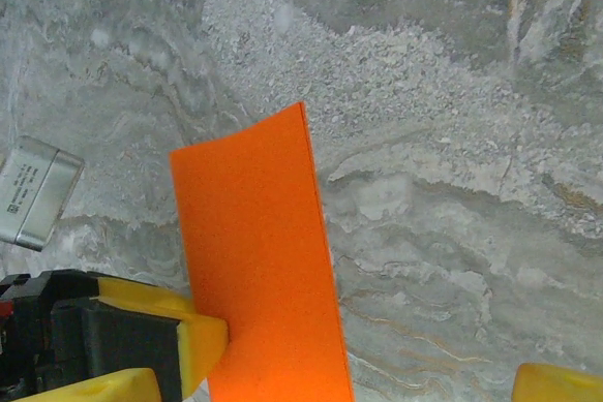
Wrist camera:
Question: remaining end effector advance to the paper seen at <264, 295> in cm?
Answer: 9.7 cm

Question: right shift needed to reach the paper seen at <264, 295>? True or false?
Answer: False

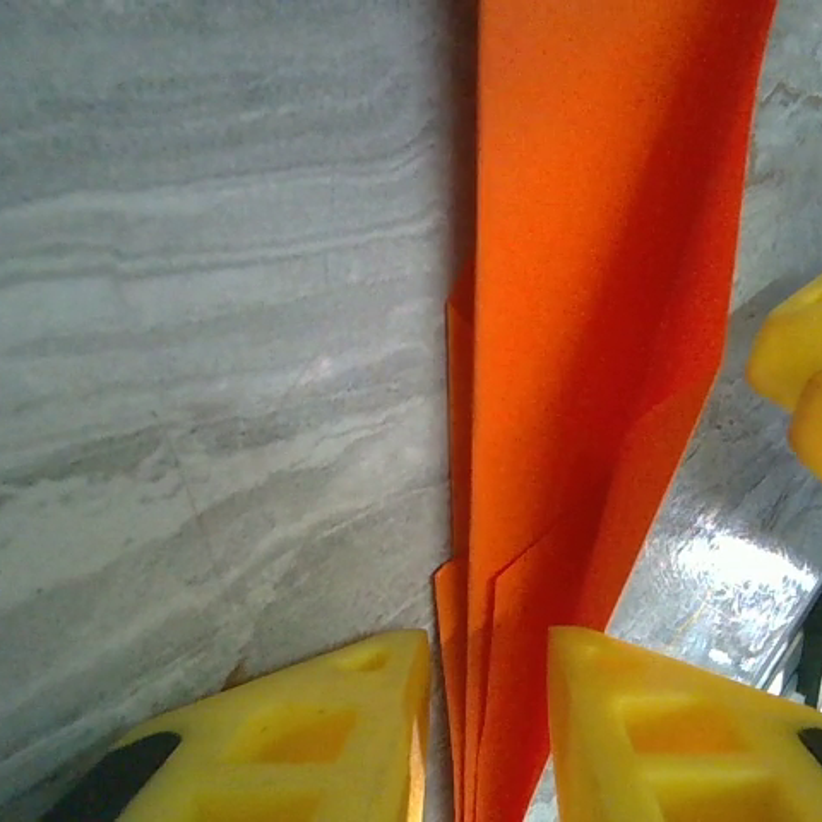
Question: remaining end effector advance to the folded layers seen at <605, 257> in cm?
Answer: 3.4 cm

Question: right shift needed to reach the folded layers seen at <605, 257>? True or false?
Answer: True

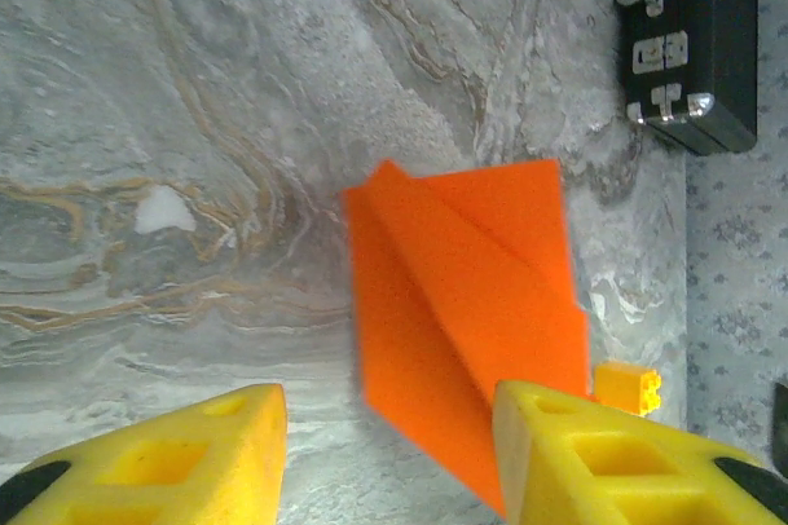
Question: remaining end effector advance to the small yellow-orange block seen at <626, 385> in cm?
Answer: 23.8 cm

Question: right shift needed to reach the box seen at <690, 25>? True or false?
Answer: True

